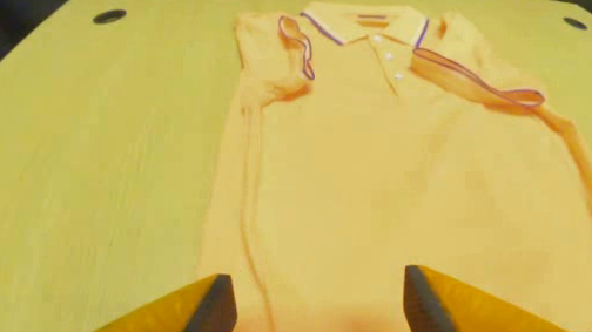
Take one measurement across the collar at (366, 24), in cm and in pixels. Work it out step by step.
Actual size ≈ 16.1 cm
Opposite edges: (312, 22), (426, 27)
Size in the image = √((426 − 312)² + (27 − 22)²) = 114 px
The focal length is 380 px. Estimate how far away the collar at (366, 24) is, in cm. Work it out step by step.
Distance = focal length × actual size ÷ size in the image = 380 × 16.1 ÷ 114 = 53.7 cm
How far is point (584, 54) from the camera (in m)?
0.503
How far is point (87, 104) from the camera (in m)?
0.343
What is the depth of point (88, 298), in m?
0.177
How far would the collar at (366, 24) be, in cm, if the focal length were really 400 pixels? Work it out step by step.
Distance = focal length × actual size ÷ size in the image = 400 × 16.1 ÷ 114 = 56.5 cm
